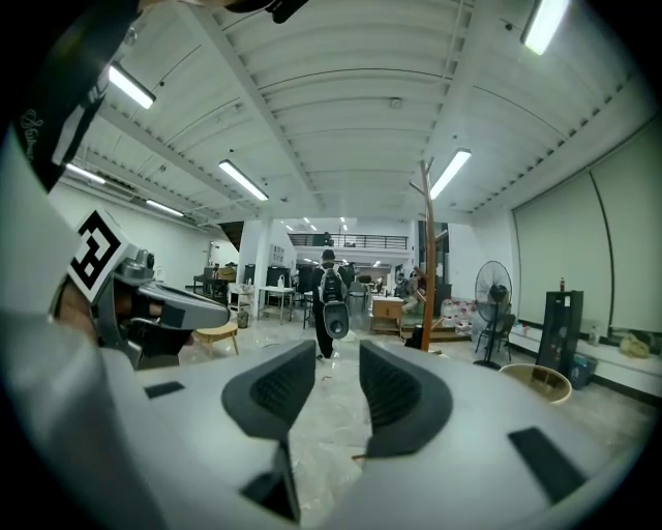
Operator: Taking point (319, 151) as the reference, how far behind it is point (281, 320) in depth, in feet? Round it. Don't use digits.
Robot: four feet
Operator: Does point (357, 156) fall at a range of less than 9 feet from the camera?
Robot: yes
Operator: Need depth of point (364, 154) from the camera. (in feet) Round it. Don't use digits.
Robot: six feet
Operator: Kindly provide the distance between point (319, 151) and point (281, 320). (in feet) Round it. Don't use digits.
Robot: eleven feet
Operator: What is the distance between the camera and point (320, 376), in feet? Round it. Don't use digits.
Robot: five feet
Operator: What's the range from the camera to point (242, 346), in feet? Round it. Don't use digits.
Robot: seven feet
